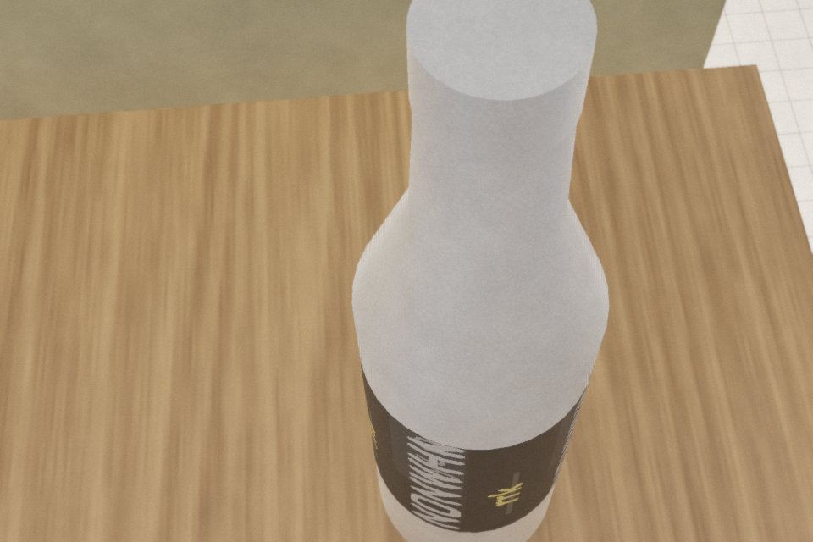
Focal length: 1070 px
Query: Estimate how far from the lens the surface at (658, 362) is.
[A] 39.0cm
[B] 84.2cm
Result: [A] 39.0cm
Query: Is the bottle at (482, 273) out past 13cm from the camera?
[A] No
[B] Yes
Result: [B] Yes
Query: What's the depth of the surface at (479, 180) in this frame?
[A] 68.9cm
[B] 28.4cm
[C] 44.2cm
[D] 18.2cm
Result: [D] 18.2cm
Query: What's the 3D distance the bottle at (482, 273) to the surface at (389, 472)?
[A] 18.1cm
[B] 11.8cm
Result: [B] 11.8cm
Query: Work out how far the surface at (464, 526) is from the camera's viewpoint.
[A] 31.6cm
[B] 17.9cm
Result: [A] 31.6cm
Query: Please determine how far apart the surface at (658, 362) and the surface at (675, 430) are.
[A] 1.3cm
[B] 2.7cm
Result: [B] 2.7cm
